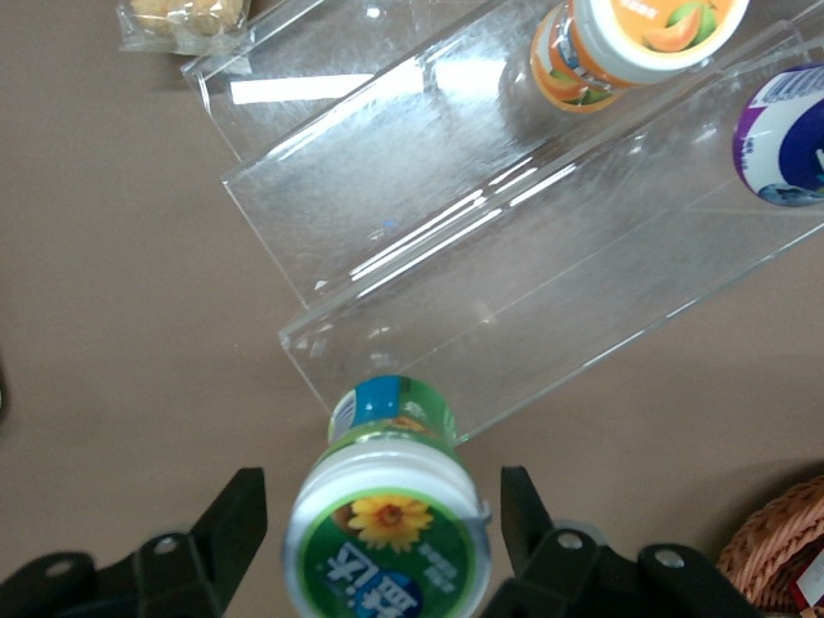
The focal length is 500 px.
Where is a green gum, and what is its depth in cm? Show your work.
Position in the image: (386, 541)
Opposite edges: (296, 496), (478, 496)
Size in the image = 478 - 296 = 182 px
Actual size: about 4.6 cm
Distance = focal length * actual size / size in the image = 500 * 4.6 / 182 = 12.6 cm
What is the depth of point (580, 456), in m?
0.371
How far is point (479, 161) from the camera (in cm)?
33.2
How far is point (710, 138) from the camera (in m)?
0.190
